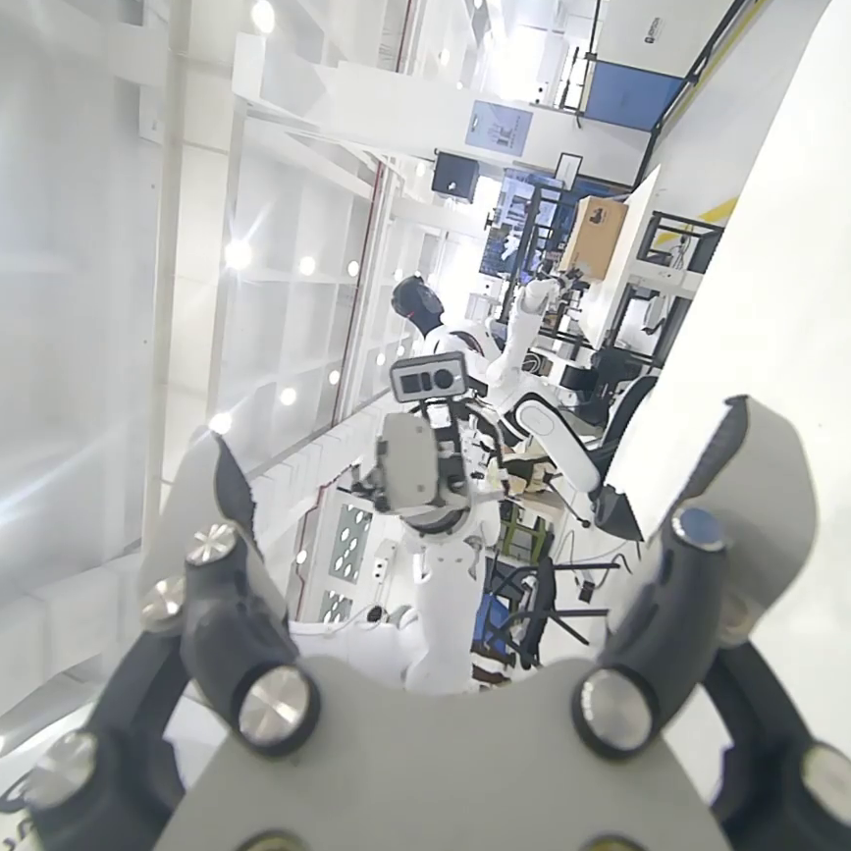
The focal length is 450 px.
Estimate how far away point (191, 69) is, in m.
3.604
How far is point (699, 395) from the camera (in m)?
0.475
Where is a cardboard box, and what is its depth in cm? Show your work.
Position in the image: (599, 218)
Opposite edges: (582, 272), (605, 198)
Size in the image = sqrt((605 - 582)**2 + (272 - 198)**2) = 77 px
Real size ~ 28.1 cm
Depth = focal length * real size / size in the image = 450 * 28.1 / 77 = 164.2 cm
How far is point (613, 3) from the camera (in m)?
3.018
